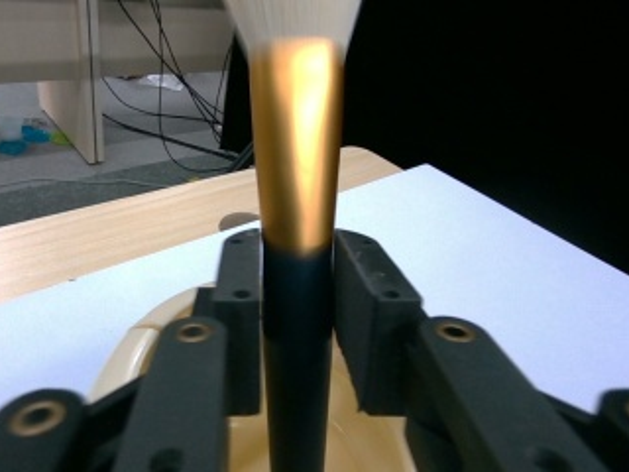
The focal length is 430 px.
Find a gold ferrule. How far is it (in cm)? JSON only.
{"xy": [295, 67], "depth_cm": 8.4}
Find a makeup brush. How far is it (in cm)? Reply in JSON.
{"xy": [293, 32], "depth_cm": 8.6}
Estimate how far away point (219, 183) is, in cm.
42.5
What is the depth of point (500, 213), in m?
0.43
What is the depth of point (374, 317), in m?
0.07
